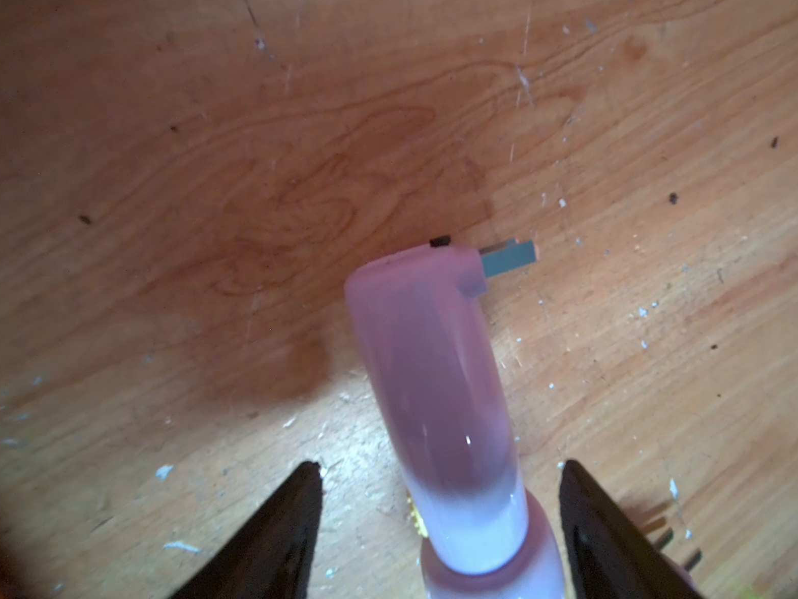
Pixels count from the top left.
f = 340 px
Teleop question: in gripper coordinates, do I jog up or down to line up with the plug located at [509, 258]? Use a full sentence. For pointing at the plug located at [509, 258], the required vertical shift in the tool frame is up.
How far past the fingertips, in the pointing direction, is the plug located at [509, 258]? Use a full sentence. The remaining forward travel before the fingers are even with the plug located at [509, 258] is 2.0 inches.
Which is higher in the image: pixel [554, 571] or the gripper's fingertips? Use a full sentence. In the image, the gripper's fingertips appear higher than pixel [554, 571].
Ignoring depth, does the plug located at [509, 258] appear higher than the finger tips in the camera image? Yes.
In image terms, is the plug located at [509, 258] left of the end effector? no
